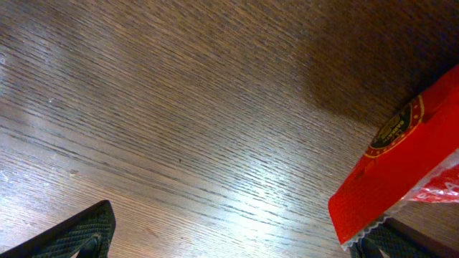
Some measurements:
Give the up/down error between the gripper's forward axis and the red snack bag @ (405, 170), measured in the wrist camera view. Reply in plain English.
The up/down move of the end effector in its own frame that lines it up with the red snack bag @ (405, 170) is 2.9 centimeters up.
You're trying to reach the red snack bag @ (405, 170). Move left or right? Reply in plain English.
To reach the red snack bag @ (405, 170), the hand has to go right.
